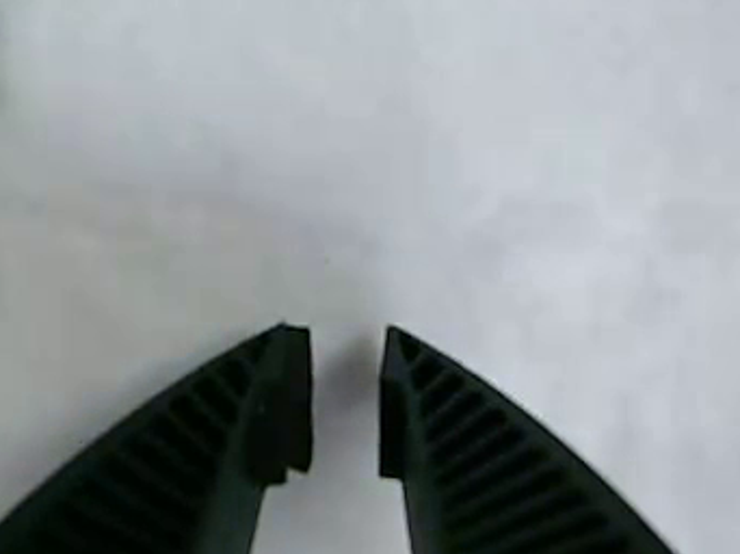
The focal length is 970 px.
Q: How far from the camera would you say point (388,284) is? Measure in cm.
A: About 16.8 centimetres.
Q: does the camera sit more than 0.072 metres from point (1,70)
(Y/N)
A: Y
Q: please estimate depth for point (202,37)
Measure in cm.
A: The depth is 15.8 centimetres.
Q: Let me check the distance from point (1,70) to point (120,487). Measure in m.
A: My estimate is 0.082 metres.
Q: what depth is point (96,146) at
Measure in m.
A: Close to 0.158 metres.
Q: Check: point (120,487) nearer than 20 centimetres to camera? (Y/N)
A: Y
